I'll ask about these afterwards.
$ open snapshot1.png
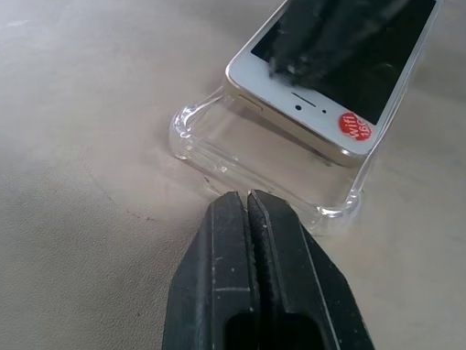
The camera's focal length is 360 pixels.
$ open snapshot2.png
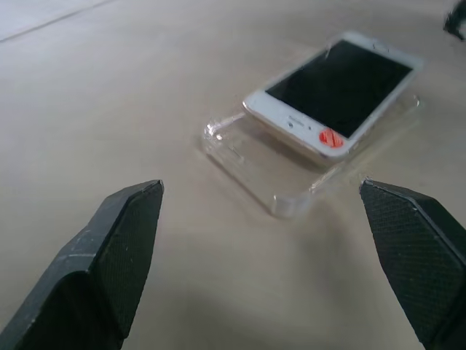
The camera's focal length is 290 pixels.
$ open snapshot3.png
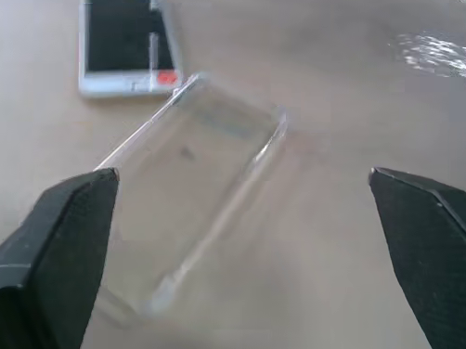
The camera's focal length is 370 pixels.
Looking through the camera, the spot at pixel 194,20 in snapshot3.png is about 22.9 cm away.
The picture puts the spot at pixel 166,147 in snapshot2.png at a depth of 14.4 cm.
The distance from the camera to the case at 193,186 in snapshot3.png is 15.7 cm.
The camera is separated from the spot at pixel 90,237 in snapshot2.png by 6.3 cm.
